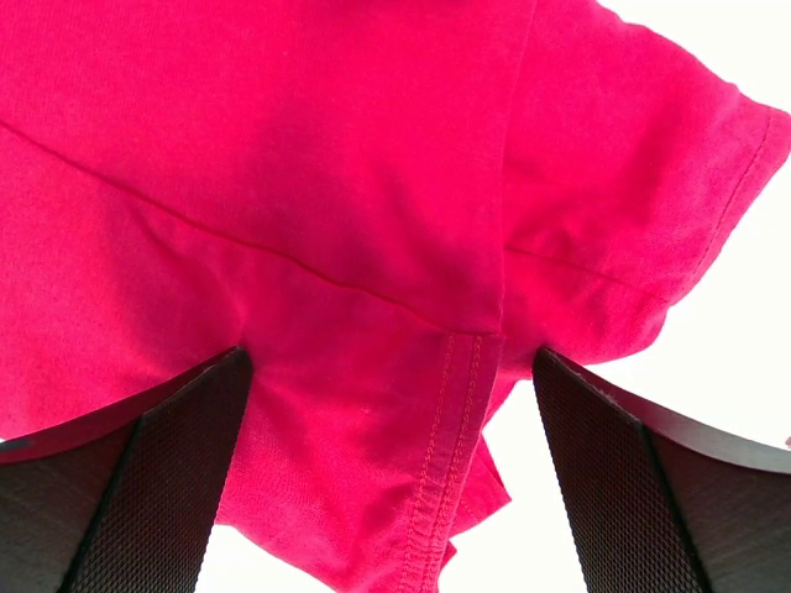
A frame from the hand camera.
Relative to the doubled sleeve at (640,155), is a rightward gripper move in the camera view a move away from or toward it?
Toward.
If the image were rotated a full 360 degrees, which side would the doubled sleeve at (640,155) be on, right or left?
Right.
